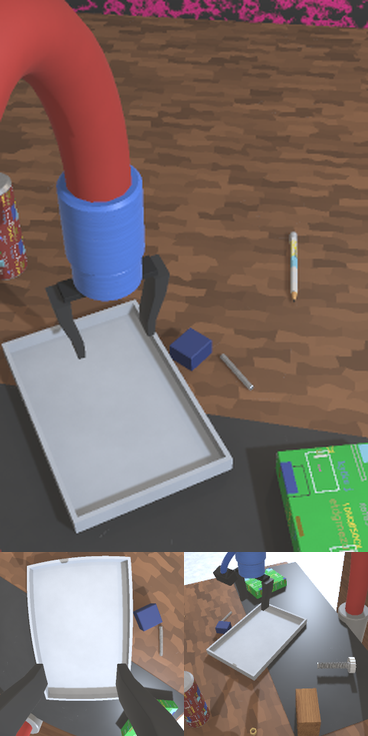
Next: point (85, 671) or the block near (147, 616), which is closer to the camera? The block near (147, 616) is closer to the camera.
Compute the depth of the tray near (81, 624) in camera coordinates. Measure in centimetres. 20.2 cm, roughly.
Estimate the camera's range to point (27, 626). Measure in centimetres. I'd say 20.7 cm.
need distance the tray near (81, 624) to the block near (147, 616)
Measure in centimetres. Straight line: 10.4 cm.
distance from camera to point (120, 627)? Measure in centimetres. It's roughly 20.2 cm from the lens.
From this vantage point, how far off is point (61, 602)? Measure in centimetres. Approximately 19.2 cm.
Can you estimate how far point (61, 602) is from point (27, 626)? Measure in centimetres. Looks like 7.8 cm.
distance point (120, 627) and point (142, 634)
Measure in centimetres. Close to 4.4 cm.
